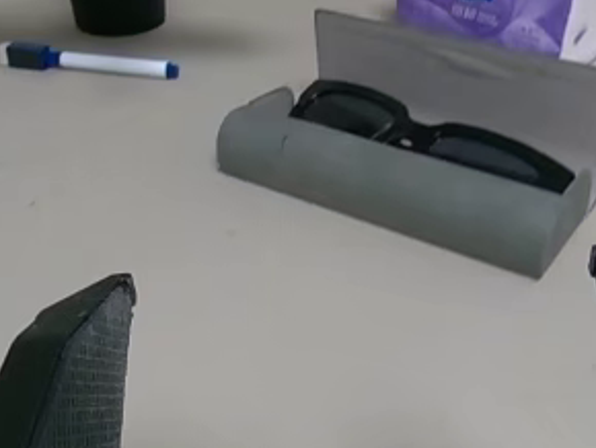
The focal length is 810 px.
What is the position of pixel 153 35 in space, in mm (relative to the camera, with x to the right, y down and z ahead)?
(-94, -122, 529)

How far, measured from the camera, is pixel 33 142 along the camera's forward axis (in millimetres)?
400

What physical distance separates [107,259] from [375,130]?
0.411ft

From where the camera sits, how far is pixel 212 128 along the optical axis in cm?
41.3

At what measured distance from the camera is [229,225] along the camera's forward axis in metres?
0.337

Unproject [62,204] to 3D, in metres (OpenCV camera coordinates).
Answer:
(-0.103, -0.008, 0.352)

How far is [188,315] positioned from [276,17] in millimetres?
324

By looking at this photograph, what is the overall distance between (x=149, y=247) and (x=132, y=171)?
6.4 centimetres

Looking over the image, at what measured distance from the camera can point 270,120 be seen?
35.8 centimetres

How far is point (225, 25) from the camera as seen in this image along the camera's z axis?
54.3 cm

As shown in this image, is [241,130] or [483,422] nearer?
[483,422]

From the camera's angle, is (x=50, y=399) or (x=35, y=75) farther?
(x=35, y=75)

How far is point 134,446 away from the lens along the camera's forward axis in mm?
236

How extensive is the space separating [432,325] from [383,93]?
0.413 ft

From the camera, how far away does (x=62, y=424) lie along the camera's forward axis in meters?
0.094

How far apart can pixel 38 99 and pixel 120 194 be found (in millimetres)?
119

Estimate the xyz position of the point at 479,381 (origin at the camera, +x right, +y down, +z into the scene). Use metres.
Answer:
(0.058, 0.051, 0.258)

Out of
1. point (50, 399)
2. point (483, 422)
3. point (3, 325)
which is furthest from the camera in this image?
point (3, 325)

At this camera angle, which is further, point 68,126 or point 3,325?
point 68,126

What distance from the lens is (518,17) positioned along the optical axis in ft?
1.519

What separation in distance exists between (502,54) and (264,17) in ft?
0.805

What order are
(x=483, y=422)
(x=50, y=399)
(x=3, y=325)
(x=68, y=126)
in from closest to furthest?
(x=50, y=399), (x=483, y=422), (x=3, y=325), (x=68, y=126)

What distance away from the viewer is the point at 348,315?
28.7cm
